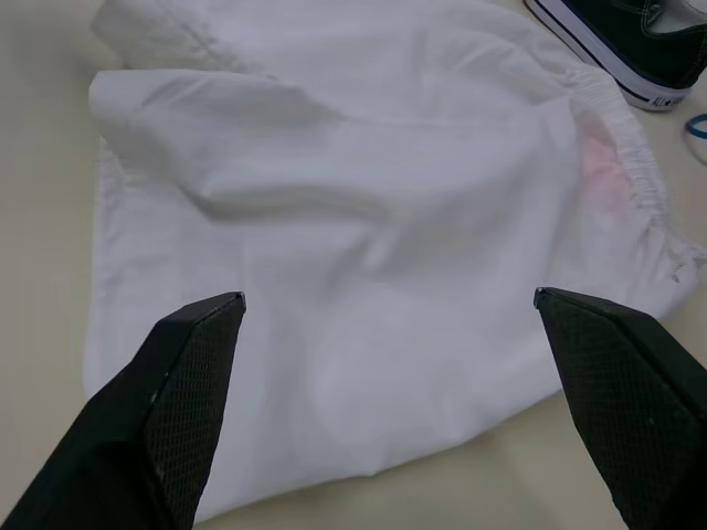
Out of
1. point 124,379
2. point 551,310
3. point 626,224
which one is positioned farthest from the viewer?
point 626,224

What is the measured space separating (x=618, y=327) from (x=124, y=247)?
0.213m

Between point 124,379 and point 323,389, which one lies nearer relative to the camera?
point 124,379

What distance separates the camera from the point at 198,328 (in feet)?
0.245

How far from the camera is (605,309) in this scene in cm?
7.8

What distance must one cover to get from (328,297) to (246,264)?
0.044 m

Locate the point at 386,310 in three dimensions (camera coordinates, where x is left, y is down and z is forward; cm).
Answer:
(-1.8, 2.3, 22.0)

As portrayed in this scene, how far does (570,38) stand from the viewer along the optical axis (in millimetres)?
425

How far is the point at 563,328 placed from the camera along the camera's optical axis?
9.0 cm

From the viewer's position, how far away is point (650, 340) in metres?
0.068

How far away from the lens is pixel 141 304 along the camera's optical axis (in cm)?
20.2

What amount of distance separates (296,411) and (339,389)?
2.2cm

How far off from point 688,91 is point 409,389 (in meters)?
0.409

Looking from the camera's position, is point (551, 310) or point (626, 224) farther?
point (626, 224)

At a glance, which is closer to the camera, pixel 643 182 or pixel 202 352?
pixel 202 352

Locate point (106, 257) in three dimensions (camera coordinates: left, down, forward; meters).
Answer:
(0.119, -0.004, 0.211)

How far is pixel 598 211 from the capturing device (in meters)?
0.291

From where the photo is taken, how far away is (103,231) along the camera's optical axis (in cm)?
21.8

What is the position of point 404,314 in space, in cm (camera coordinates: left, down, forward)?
(-2.8, 2.5, 22.1)

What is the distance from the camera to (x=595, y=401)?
3.07 inches

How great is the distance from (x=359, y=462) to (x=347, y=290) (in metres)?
0.080

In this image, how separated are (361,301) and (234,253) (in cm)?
6.9

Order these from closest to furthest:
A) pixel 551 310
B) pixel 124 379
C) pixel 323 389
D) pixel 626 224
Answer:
pixel 124 379 < pixel 551 310 < pixel 323 389 < pixel 626 224
